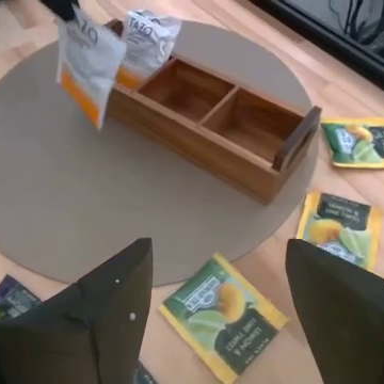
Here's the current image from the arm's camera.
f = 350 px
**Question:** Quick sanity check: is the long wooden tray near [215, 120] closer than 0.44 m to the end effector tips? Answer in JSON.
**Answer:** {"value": true}

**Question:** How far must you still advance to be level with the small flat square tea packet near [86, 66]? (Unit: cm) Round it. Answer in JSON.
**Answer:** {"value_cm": 18}

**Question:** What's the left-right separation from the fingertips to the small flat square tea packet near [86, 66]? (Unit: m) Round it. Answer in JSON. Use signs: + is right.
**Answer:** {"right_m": -0.09}

